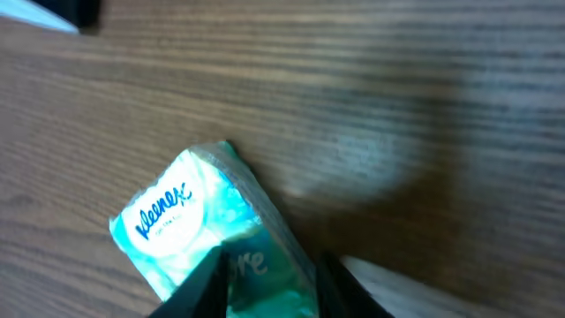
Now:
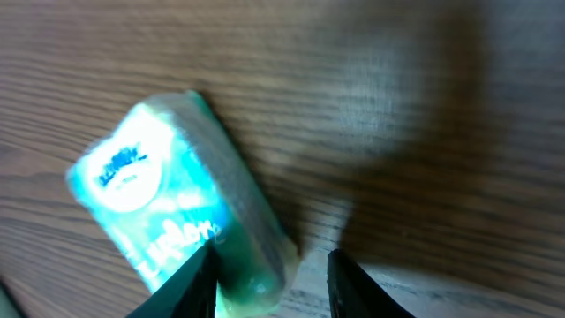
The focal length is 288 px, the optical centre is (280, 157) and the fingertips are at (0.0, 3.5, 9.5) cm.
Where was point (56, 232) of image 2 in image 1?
[59, 287]
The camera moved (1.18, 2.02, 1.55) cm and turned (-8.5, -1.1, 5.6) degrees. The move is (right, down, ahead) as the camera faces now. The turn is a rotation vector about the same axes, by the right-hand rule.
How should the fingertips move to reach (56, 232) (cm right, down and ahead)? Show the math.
Same point in image 1: (59, 287)
Lens distortion: small
With the camera's turn undone = (59, 287) rotated by (8.5, 1.1, -5.6) degrees = (91, 256)
Disparity in x = 91 − 56 = 35 px
Pixels from centre = 91 − 280 = -189 px
Depth = (focal length × move right − pixels from centre × move ahead) / disparity = (288 × 1.18 − (-189) × 1.55) / 35 = (339.84 − (-292.95)) / 35 = 632.79 / 35 = 18.1 cm
Right of the camera ≈ -14.3 cm
Down from the camera ≈ 4.8 cm
From the fingertips = (right, down, depth) − fingertips = (-14.3, 4.8, 18.1) − (0.0, 3.5, 9.5) = (-14.3, 1.3, 8.6) cm
Between the fingers? no
